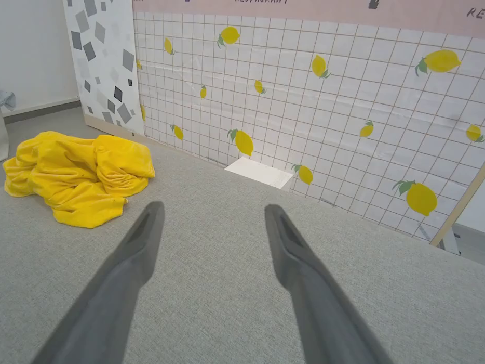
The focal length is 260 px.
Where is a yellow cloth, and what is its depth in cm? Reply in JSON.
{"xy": [81, 172], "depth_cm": 36.3}
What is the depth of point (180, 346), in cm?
20.9
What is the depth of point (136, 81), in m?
1.18
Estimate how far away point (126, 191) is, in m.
0.38
